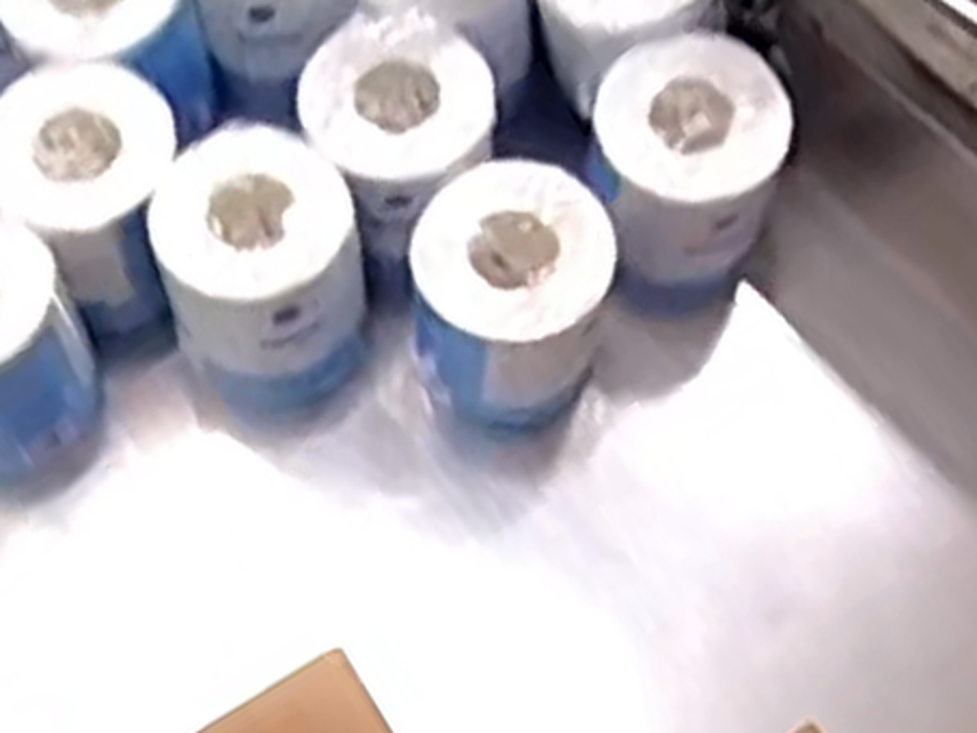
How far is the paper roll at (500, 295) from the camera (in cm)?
87.4
